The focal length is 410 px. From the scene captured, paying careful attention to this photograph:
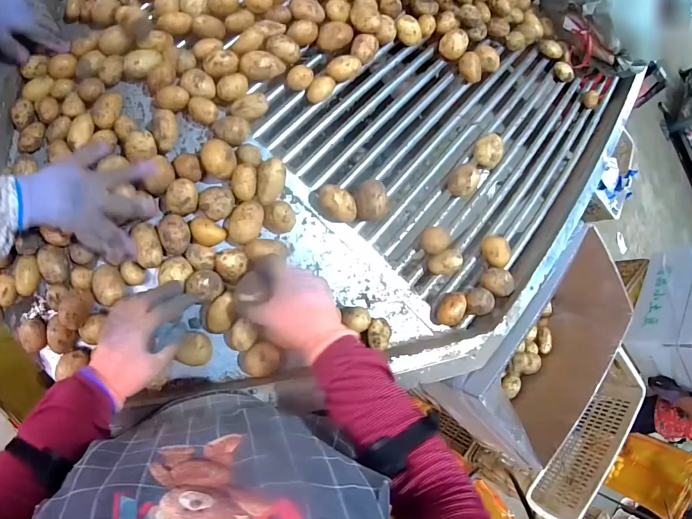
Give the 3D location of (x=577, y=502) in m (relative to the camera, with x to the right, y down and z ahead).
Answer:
(0.754, 0.704, 0.951)

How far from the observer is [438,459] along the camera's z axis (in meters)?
0.34

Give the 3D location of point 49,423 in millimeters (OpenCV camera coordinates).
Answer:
(-278, 153, 292)

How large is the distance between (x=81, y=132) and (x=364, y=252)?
436 millimetres

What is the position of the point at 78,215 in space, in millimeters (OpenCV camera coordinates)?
(-315, -61, 413)

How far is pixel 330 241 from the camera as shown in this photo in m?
0.57

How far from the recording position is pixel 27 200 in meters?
0.35

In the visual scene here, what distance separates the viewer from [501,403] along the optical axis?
0.60 metres

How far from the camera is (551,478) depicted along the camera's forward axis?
1097 mm

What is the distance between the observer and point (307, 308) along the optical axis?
427mm

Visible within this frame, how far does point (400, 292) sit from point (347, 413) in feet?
0.79

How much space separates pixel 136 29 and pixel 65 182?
10.02 inches

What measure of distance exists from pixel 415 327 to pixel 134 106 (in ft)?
1.72

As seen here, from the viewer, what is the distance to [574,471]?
1.07m

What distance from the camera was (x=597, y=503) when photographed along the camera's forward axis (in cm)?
136.8

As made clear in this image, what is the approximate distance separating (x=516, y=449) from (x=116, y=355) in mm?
619

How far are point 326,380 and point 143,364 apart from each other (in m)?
0.19

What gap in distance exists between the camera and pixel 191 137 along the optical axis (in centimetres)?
53.1
